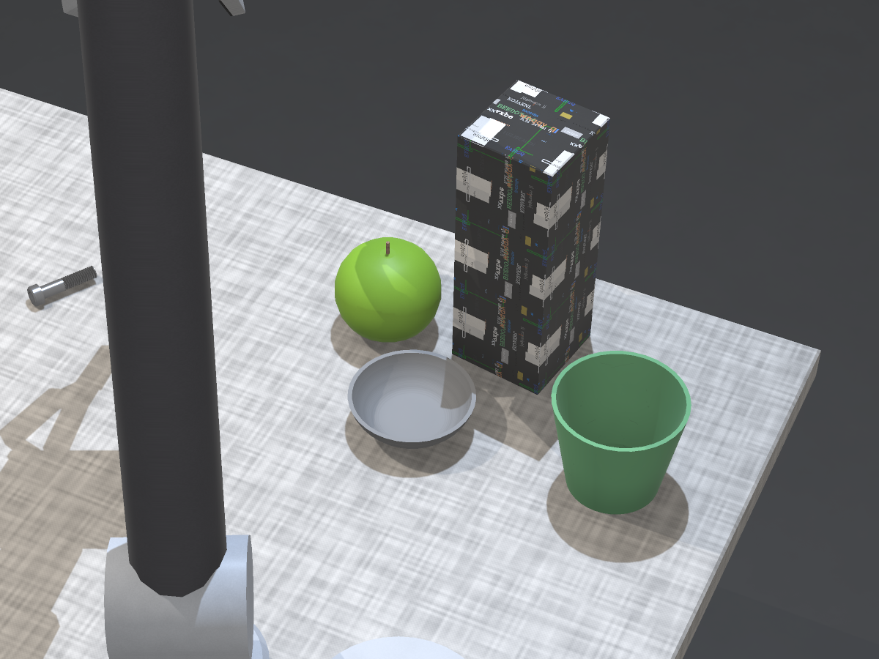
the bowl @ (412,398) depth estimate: 4.6 feet
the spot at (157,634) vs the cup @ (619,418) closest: the spot at (157,634)
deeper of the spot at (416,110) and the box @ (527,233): the spot at (416,110)
